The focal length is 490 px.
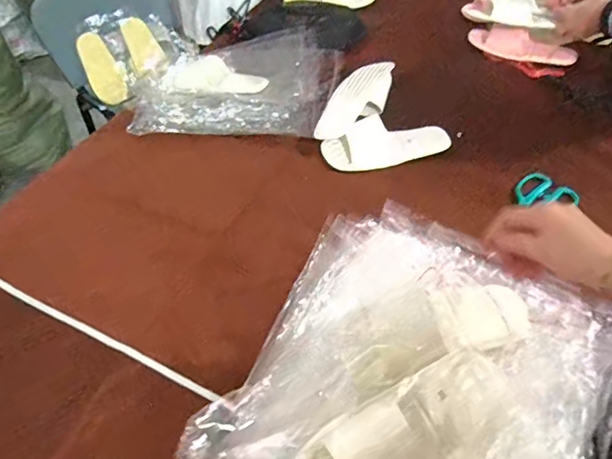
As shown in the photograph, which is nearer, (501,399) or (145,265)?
(501,399)

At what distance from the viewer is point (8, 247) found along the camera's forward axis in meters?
0.804

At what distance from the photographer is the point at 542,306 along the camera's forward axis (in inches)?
25.07

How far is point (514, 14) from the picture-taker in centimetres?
108.2

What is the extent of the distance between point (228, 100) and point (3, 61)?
1400 millimetres

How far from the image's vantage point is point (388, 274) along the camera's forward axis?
0.641m

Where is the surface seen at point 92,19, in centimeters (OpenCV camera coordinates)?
(-68.8, -67.6, 158.7)

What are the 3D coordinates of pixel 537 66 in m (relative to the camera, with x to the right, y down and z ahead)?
(0.491, -0.347, 1.048)

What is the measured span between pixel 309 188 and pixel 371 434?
479 millimetres

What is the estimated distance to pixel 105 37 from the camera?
1591mm

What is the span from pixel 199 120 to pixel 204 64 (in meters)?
0.183

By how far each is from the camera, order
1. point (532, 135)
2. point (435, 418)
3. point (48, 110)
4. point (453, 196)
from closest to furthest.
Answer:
point (435, 418), point (453, 196), point (532, 135), point (48, 110)

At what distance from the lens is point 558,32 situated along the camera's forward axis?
3.404 feet

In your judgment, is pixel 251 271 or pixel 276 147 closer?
pixel 251 271

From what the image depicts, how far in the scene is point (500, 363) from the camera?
546mm

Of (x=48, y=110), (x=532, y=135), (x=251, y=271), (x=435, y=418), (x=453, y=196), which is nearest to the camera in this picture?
(x=435, y=418)

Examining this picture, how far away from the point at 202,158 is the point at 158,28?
974 millimetres

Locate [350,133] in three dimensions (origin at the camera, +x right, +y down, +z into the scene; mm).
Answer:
(81, -175, 900)

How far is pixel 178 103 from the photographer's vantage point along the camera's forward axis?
1.012 meters

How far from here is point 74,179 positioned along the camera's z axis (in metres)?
0.924

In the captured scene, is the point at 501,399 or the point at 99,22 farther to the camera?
the point at 99,22

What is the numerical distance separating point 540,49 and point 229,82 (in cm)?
68.0

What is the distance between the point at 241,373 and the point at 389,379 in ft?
0.683
